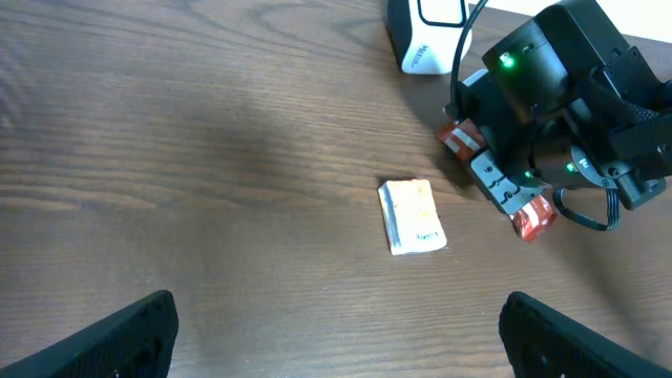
Query: For alignment with the white barcode scanner, how should the TCP move sideways and vertically in the tool frame in m? No need to be exact.
Result: 0.10 m right, 0.07 m up
Query: Is the white barcode scanner still farther away than 0.8 m along the line the tool tip is pointing? (yes/no)
Result: no
